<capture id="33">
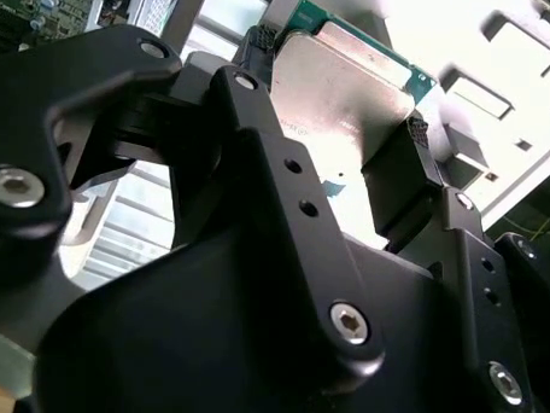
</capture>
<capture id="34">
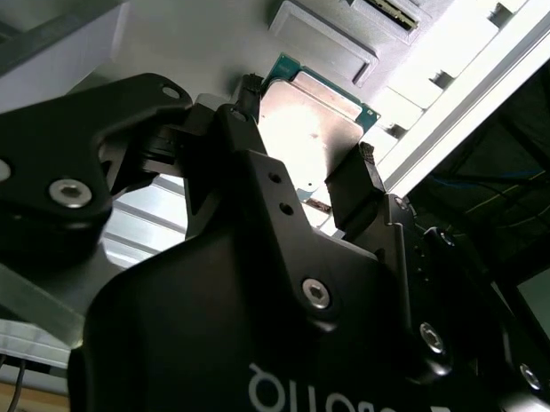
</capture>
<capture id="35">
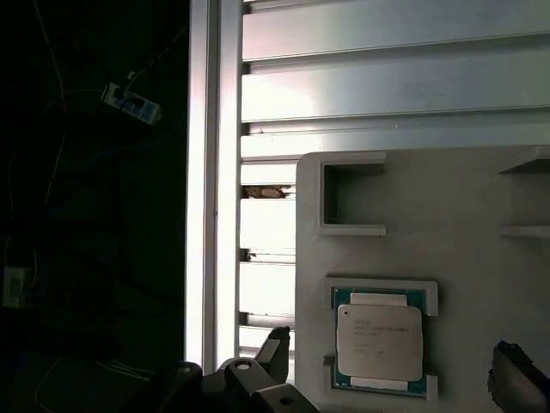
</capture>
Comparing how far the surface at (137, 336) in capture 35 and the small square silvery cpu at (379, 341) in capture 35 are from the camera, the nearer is the small square silvery cpu at (379, 341) in capture 35.
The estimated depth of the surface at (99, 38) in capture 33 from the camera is 10.1 centimetres.
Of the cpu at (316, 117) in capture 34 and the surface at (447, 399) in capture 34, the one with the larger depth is the cpu at (316, 117) in capture 34.
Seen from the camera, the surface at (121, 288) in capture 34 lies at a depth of 6.1 centimetres.
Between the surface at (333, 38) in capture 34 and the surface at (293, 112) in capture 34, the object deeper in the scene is the surface at (333, 38) in capture 34.
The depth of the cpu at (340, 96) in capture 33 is 14.3 centimetres.
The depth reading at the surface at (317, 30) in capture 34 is 18.0 centimetres.
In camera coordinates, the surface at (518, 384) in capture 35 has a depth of 11.1 centimetres.
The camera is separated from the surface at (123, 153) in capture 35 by 109.5 centimetres.
